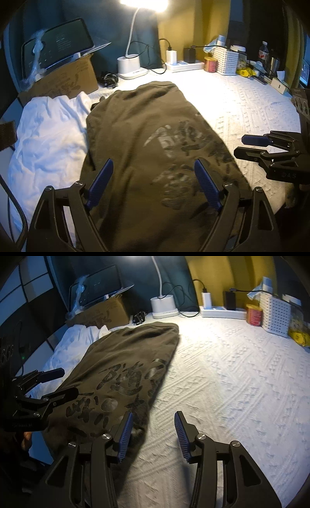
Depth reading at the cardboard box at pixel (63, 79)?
The cardboard box at pixel (63, 79) sits about 9.9 in away.
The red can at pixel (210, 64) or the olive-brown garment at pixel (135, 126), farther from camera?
My answer is the red can.
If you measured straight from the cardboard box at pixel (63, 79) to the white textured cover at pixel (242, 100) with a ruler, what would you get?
Just about 21.2 in.
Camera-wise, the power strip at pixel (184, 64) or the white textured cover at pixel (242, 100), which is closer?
The white textured cover is in front.
